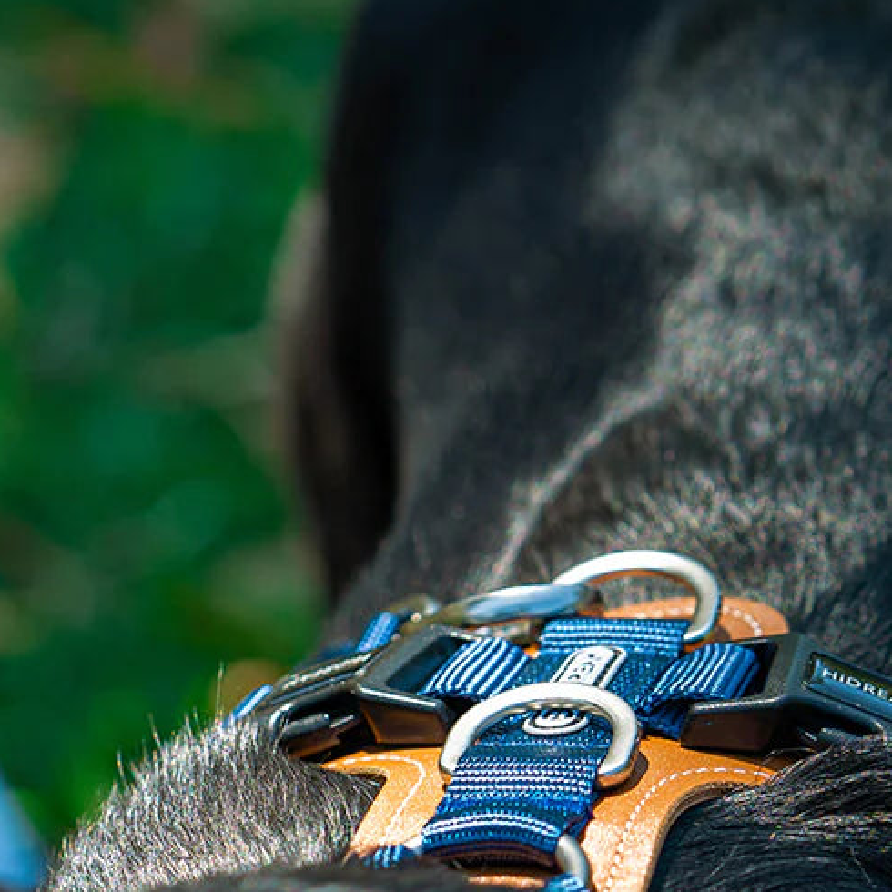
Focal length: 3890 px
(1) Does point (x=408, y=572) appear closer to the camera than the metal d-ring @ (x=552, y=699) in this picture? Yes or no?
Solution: no
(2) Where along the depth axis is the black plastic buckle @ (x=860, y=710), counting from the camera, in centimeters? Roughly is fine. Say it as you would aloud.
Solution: seventy-eight centimetres
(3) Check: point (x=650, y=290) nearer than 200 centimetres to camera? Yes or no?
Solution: yes
